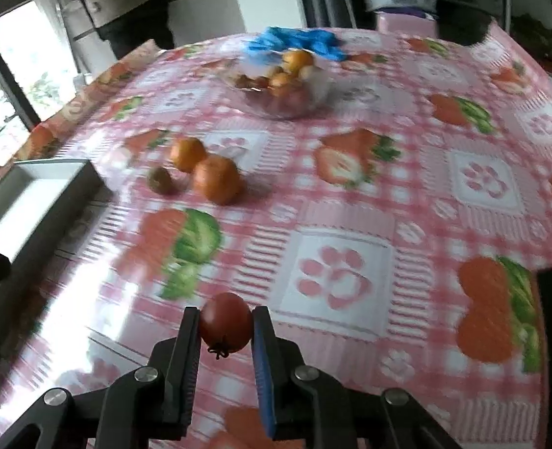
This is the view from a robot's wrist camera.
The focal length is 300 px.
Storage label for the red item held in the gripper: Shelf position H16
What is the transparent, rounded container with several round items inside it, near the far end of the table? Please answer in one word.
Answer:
Bowl
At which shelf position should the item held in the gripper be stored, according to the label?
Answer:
Shelf position H16
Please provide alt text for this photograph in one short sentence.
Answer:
A black gripper holds a small round red item above a table covered with a patterned cloth.
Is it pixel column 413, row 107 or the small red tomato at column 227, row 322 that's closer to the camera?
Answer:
the small red tomato at column 227, row 322
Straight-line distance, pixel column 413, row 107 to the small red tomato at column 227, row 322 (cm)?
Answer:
31.6 cm
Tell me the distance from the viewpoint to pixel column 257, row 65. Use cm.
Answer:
34.2 cm
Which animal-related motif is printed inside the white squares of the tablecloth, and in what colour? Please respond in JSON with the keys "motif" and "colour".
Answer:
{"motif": "paw print", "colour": "pink"}
